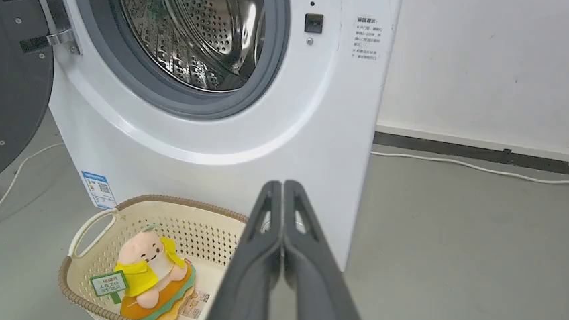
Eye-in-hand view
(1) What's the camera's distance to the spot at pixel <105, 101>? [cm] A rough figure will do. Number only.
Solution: 59
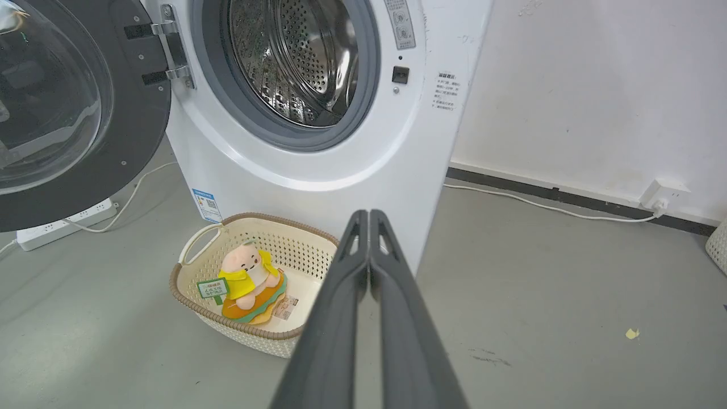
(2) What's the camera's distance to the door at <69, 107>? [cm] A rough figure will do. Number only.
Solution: 41
